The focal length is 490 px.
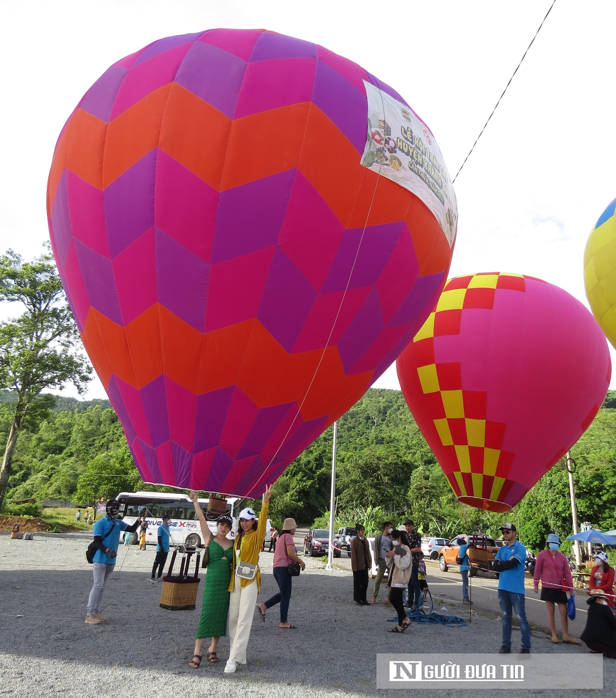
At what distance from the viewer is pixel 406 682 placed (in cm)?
484

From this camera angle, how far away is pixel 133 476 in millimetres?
45875

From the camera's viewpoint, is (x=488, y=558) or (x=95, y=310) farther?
(x=488, y=558)

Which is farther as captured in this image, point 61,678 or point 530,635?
point 530,635

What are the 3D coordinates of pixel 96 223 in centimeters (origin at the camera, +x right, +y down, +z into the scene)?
(-254, -150, 588)

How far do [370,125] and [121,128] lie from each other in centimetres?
307

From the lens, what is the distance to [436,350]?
11820mm

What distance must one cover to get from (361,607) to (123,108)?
28.6ft

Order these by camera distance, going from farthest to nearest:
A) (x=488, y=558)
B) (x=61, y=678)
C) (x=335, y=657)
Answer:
(x=488, y=558) > (x=335, y=657) > (x=61, y=678)

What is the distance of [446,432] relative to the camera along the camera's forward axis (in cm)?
1180

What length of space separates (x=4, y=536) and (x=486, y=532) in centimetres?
2763

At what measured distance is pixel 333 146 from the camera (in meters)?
5.84

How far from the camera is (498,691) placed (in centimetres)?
478

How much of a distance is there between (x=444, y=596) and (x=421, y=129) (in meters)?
9.85

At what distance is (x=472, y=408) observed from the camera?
444 inches

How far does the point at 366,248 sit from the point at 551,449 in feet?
26.8

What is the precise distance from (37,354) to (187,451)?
69.9 ft

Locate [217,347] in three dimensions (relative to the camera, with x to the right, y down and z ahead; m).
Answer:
(-1.02, -0.02, 5.53)

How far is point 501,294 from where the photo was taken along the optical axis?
1180 centimetres

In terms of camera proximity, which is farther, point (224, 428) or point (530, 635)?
point (530, 635)

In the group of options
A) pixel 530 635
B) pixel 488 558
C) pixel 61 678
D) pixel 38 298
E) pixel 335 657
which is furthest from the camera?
pixel 38 298

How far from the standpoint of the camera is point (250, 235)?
5434 mm

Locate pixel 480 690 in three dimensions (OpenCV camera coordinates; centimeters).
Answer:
(168, 332, 476)
